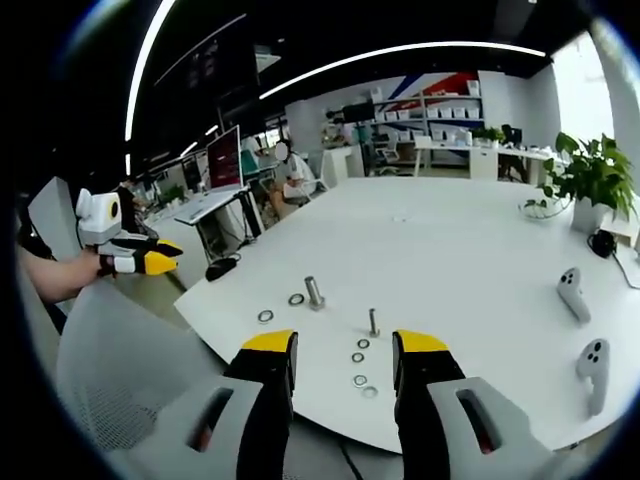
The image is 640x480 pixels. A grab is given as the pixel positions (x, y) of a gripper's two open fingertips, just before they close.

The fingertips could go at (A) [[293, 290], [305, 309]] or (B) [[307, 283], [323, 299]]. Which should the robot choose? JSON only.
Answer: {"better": "B", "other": "misses"}

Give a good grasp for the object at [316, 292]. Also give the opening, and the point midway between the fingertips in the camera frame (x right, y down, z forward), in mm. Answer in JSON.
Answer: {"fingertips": [[301, 296], [324, 287]], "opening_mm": 47, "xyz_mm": [-43, 96, 380]}

